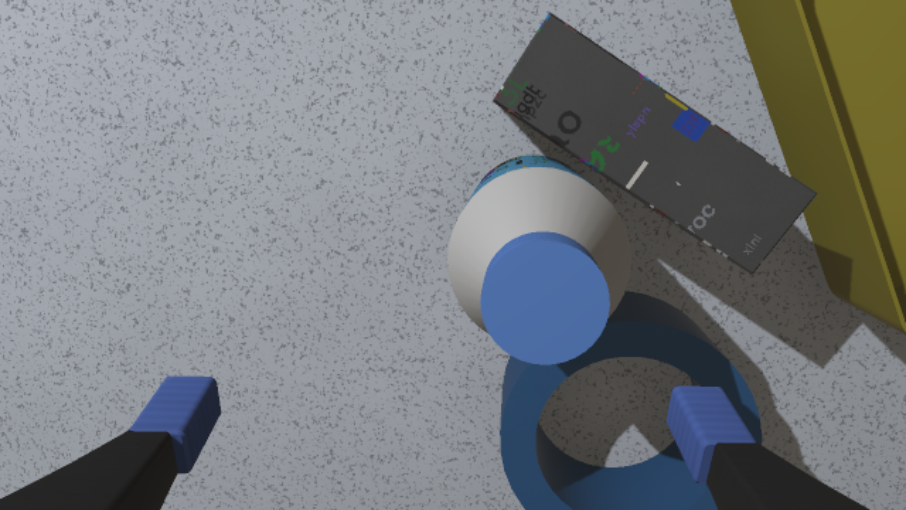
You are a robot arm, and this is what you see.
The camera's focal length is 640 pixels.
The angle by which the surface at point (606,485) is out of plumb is 0°.
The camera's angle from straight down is 13°.
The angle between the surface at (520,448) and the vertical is 90°.
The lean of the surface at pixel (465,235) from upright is 26°.
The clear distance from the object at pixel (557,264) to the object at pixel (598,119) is 0.005 m.
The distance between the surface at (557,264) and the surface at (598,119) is 0.088 m.
